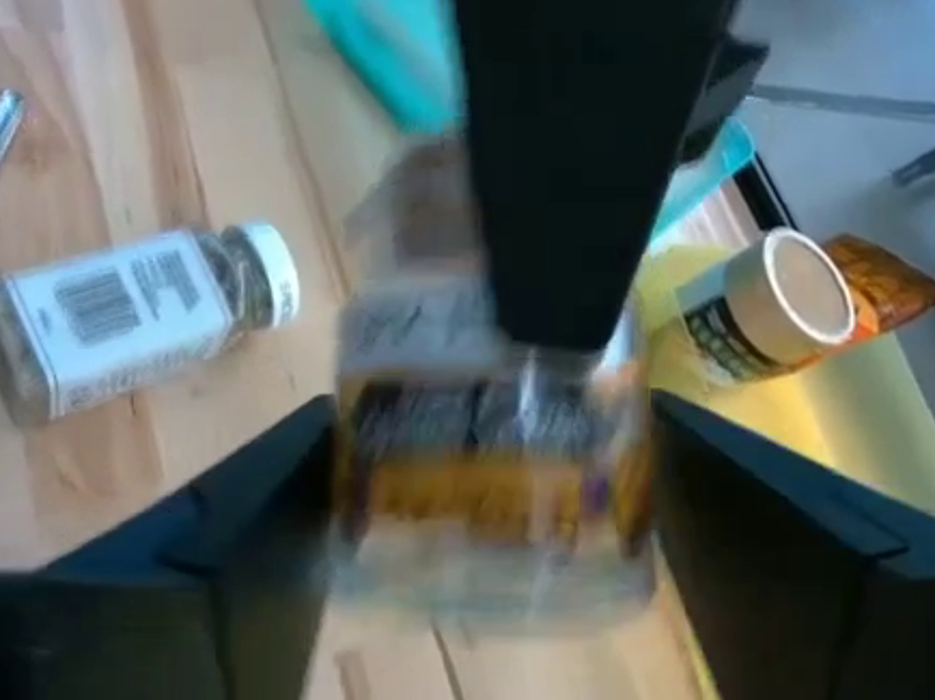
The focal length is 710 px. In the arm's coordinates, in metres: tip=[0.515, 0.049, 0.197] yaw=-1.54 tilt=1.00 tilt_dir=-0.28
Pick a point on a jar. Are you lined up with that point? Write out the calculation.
Jar: pixel (487, 464)
Spot straight below the gripper: (509, 429)
Offset right in the image ≈ -0.018 m
Offset up in the image ≈ -0.016 m
Image right, in the arm's axes = (cos(yaw), sin(yaw)) = (cos(-1.54), sin(-1.54)) = (0.031, -1.000)
Image up, in the arm's axes = (-sin(yaw), cos(yaw)) = (1.000, 0.031)
Move = offset right × image right + offset up × image up = -0.018 × (0.031, -1.000) + (-0.016) × (1.000, 0.031) = (-0.017, 0.018) m
Goal = tip + move = (0.515, 0.049) + (-0.017, 0.018) = (0.498, 0.067) m
Distance to move = √((-0.017)² + 0.018²) = 0.025 m
Lined up (within 0.02 m)? 0.025 ≥ 0.02, so no
